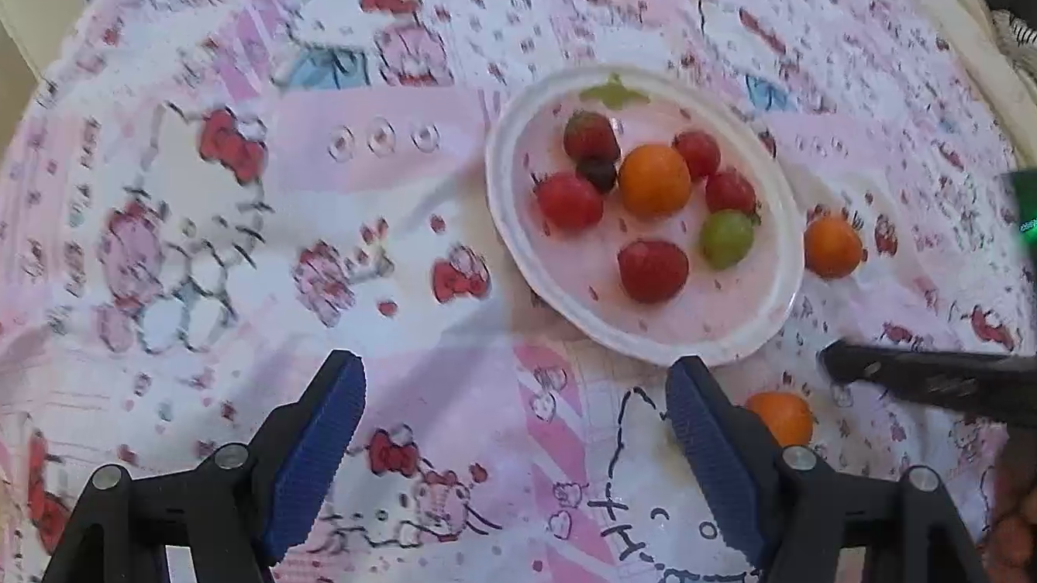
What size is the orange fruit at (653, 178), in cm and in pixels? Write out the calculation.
Real size ≈ 4.0 cm
Edges: (645, 144), (663, 216)
Apparent size = √((663 − 645)² + (216 − 144)²) = 74 px
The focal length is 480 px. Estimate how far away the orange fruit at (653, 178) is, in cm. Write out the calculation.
Distance from the camera = focal length × real size ÷ apparent size = 480 × 4.0 ÷ 74 = 25.9 cm
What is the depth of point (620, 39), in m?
0.322
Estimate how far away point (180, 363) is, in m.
0.161
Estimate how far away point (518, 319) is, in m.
0.218
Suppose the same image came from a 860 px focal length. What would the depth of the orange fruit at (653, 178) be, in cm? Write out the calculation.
Distance from the camera = focal length × real size ÷ apparent size = 860 × 4.0 ÷ 74 = 46.5 cm
